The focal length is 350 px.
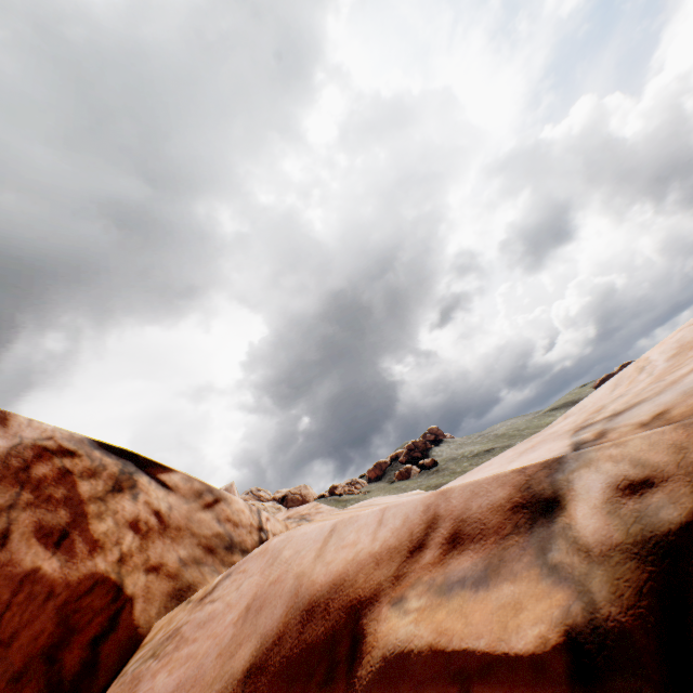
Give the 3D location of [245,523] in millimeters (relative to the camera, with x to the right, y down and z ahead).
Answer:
(-2397, 4191, 8203)

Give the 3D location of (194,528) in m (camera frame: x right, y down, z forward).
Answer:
(-3.03, 3.64, 6.91)

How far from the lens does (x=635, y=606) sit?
1.63 metres

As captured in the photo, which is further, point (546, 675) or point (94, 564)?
point (94, 564)

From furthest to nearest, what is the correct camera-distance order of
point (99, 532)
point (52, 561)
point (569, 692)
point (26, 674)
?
point (99, 532)
point (52, 561)
point (26, 674)
point (569, 692)

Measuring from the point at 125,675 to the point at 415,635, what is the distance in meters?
4.58

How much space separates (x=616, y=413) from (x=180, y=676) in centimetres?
564

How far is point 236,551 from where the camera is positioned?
733 centimetres

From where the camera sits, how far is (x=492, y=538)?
253 cm

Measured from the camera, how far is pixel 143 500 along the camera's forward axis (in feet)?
21.4

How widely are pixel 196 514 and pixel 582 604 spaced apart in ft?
23.9

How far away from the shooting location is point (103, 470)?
6.41 m

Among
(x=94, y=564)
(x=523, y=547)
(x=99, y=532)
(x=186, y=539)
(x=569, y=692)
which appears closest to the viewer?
(x=569, y=692)

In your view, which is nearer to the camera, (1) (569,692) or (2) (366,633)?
(1) (569,692)

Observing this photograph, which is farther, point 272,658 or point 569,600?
point 272,658

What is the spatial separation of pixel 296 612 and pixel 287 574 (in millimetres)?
754

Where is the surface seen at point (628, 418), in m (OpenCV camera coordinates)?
(2.81, 0.72, 3.45)

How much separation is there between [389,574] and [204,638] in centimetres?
286

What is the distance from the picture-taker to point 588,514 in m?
2.20

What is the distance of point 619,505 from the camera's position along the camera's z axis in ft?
6.96

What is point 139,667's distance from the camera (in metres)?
4.39

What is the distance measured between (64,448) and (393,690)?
6568mm

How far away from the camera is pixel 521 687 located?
1636mm
